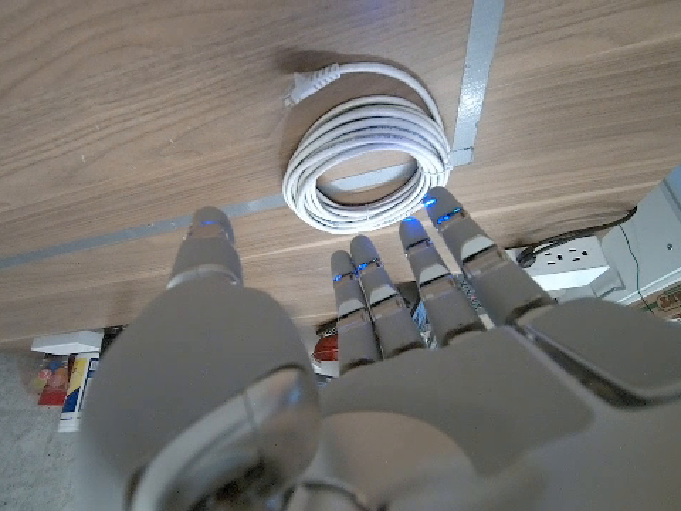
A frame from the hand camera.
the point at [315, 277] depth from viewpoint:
508 millimetres
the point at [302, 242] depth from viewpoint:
407 millimetres
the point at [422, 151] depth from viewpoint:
248 millimetres
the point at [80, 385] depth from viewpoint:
902 millimetres
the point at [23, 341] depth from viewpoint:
727 millimetres
